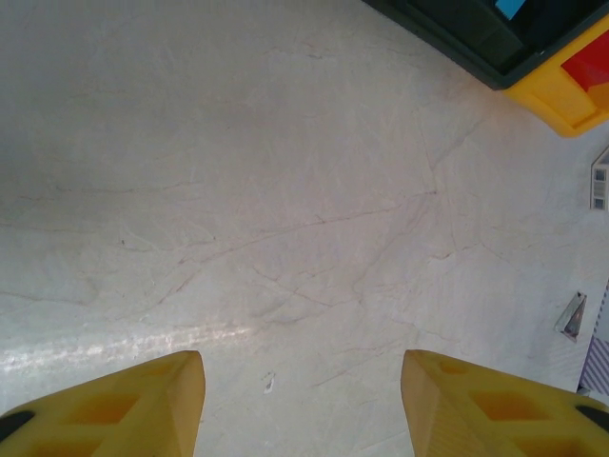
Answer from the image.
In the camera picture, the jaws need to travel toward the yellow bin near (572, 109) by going up.
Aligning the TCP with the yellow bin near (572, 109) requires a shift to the right.
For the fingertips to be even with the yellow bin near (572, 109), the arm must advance 204 mm.
